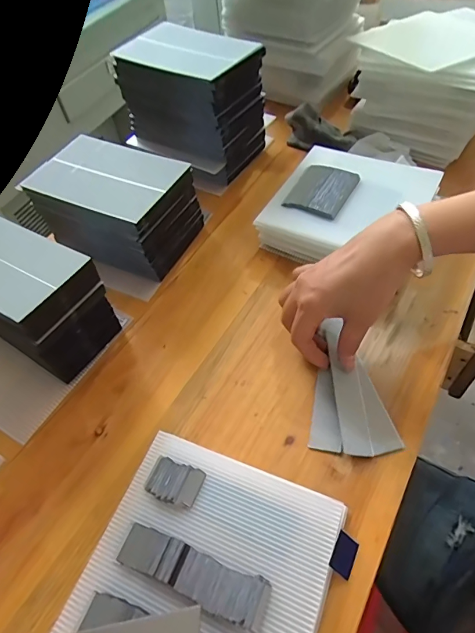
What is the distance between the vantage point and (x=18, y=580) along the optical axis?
30.0 cm

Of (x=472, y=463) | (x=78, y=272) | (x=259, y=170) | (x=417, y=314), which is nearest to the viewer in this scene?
(x=78, y=272)

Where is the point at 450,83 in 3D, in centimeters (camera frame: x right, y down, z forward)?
(25.4, -27.8, 48.2)

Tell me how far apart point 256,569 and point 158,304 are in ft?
0.895

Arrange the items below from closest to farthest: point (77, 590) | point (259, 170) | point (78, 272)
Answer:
point (77, 590) → point (78, 272) → point (259, 170)

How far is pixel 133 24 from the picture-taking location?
1.399m

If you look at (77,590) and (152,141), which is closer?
(77,590)

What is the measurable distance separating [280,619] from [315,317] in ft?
0.710

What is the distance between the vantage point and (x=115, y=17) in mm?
1399

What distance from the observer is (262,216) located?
450 mm

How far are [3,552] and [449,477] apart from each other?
525 mm

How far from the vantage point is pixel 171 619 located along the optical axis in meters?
0.222

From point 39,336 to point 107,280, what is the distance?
155mm

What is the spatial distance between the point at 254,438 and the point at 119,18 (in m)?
1.601

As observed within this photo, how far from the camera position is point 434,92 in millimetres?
494

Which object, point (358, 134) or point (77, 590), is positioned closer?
point (77, 590)

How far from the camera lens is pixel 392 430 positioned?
0.344 m

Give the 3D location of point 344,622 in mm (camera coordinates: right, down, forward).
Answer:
(72, 205, 270)

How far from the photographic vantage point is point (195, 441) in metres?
0.351

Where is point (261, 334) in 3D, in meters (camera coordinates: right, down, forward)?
(0.025, 0.019, 0.417)

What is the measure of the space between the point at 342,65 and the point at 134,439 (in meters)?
0.584

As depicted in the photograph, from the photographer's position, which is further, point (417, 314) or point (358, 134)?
point (358, 134)

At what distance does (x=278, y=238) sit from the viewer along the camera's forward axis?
0.455 meters
